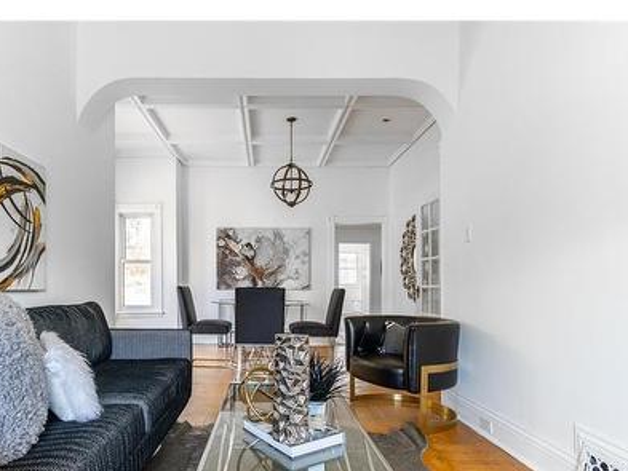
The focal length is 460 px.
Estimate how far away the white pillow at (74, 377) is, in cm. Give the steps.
Edge pixels: (53, 331), (66, 421)
True size ≈ 36.1 cm
Size in pixels = √((66 − 53)² + (421 − 331)²) = 91 px
Depth = focal length × true size ÷ size in pixels = 460 × 36.1 ÷ 91 = 182.5 cm
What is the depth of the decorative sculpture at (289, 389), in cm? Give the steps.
Edge pixels: (292, 334), (290, 445)
True size ≈ 39.1 cm
Size in pixels = √((292 − 290)² + (445 − 334)²) = 111 px
Depth = focal length × true size ÷ size in pixels = 460 × 39.1 ÷ 111 = 162.0 cm
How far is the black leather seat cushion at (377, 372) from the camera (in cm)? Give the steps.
Edge pixels: (349, 369), (405, 374)
True size ≈ 41.2 cm
Size in pixels = √((405 − 349)² + (374 − 369)²) = 56 px
Depth = focal length × true size ÷ size in pixels = 460 × 41.2 ÷ 56 = 338.4 cm
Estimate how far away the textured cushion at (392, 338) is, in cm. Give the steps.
Edge pixels: (395, 322), (391, 355)
True size ≈ 27.4 cm
Size in pixels = √((395 − 391)² + (355 − 322)²) = 33 px
Depth = focal length × true size ÷ size in pixels = 460 × 27.4 ÷ 33 = 381.9 cm
